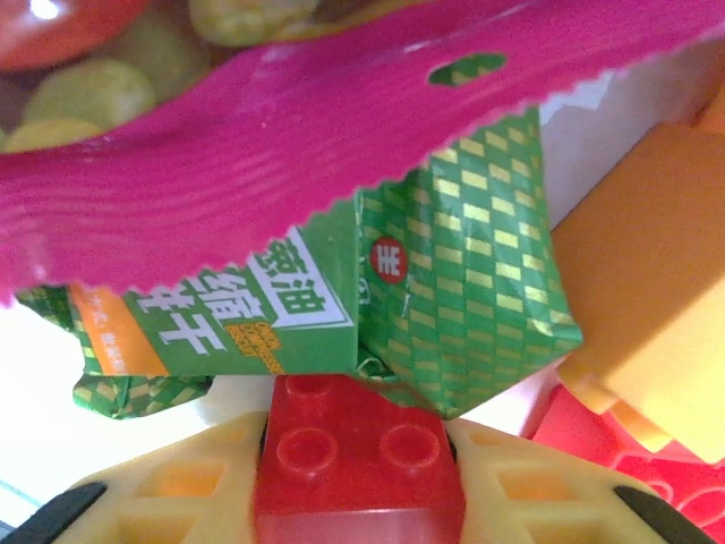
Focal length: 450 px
Prompt: Point x=395, y=95 and point x=342, y=305: which of them is farther from the lens?
Response: point x=342, y=305

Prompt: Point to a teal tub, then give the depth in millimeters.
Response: Can't see any teal tub

Prompt: Where in the image do you see an orange lego, and how far from the camera (in millimeters)?
Response: x=646, y=295, 62 millimeters

